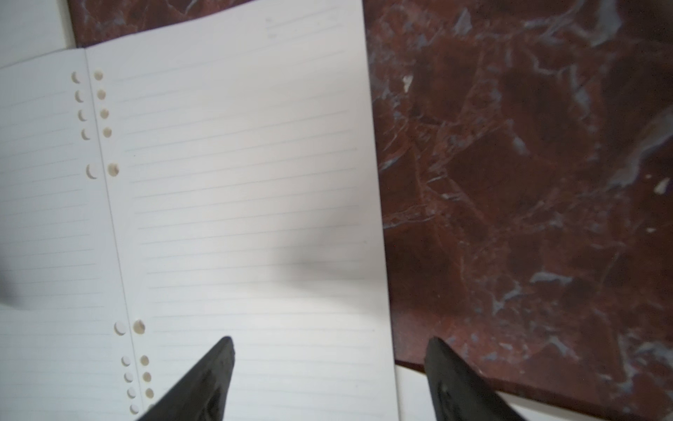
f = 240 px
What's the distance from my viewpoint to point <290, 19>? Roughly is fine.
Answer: approx. 11 centimeters
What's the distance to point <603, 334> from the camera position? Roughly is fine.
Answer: approx. 10 centimeters
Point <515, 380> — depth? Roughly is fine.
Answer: approx. 11 centimeters
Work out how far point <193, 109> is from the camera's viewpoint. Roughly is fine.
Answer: approx. 13 centimeters
